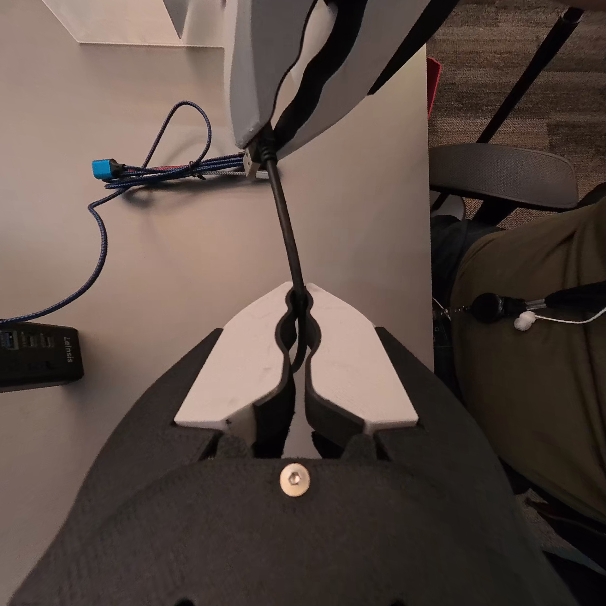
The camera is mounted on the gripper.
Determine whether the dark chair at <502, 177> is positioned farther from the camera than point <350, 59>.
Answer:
yes
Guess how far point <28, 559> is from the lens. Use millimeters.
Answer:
204mm
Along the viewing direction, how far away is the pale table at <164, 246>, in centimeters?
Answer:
25.7cm
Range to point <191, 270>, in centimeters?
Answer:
25.1cm
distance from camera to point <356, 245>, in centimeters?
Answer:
25.2cm
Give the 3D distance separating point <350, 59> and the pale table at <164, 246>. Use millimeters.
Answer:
225mm
